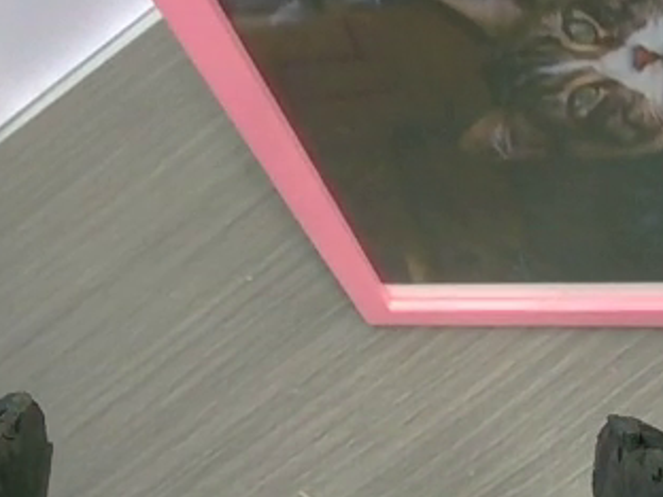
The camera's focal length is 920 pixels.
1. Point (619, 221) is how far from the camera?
roughly 0.412 m
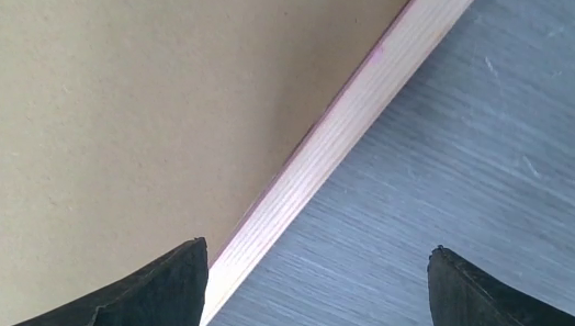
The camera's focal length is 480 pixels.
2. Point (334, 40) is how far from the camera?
roughly 0.188 m
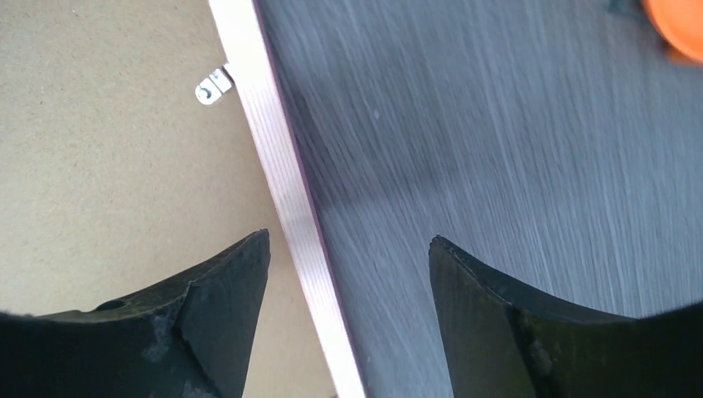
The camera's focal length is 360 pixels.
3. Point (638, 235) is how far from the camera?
roughly 0.210 m
